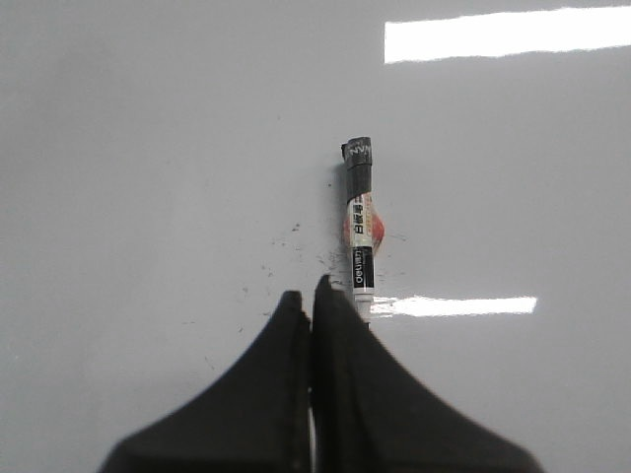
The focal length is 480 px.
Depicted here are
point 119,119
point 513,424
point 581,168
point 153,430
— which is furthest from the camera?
point 119,119

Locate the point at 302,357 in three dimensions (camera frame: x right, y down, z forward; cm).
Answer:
(-0.3, 3.0, 10.0)

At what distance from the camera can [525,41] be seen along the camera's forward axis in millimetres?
388

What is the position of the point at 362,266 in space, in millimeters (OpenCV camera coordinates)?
(31, 35, 325)

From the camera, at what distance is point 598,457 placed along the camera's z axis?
1.028 feet

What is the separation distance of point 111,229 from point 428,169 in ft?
0.798

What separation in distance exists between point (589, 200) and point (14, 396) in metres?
0.432

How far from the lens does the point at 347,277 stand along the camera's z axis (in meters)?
0.350

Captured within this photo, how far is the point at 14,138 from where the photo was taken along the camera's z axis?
38.9cm

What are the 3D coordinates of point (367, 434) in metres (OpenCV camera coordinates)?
(0.006, 0.028, 0.062)

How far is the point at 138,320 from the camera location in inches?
13.74

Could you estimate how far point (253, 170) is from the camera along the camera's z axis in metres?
0.373

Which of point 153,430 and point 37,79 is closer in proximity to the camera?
point 153,430

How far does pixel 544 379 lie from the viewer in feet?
1.071

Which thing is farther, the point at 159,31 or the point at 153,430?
the point at 159,31

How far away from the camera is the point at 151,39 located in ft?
1.332

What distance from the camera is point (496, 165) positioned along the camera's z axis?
36.4 centimetres

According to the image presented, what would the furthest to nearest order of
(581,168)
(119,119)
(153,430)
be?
(119,119), (581,168), (153,430)

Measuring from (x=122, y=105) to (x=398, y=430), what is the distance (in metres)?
0.387

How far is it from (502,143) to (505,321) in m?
0.132

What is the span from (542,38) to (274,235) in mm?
263

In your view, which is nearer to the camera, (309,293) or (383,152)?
(309,293)

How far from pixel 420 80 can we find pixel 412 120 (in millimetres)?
35
